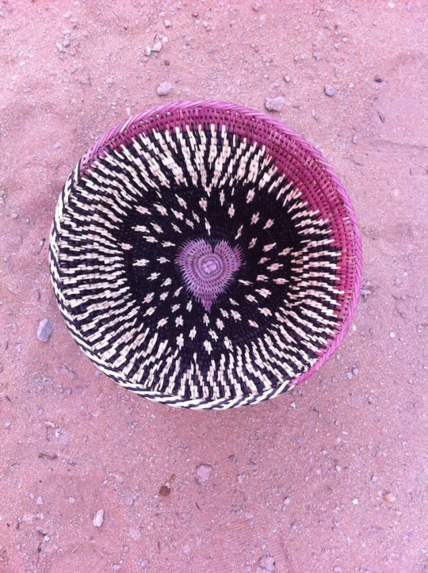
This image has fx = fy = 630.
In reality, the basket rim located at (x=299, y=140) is 24.4cm wide.
